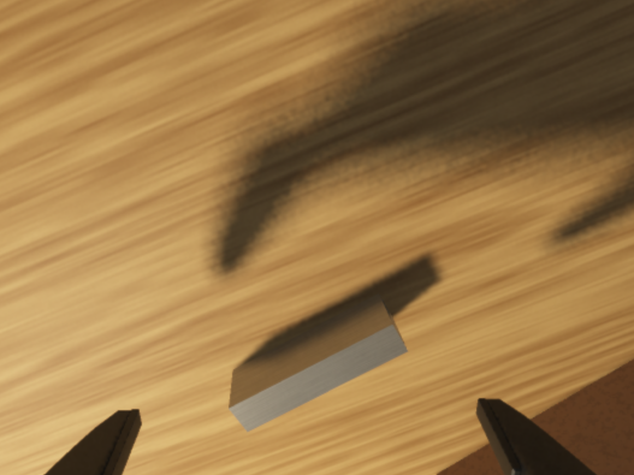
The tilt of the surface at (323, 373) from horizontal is 0°.
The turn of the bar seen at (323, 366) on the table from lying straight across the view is 29°.
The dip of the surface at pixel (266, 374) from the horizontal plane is 90°.
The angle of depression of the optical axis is 68°.
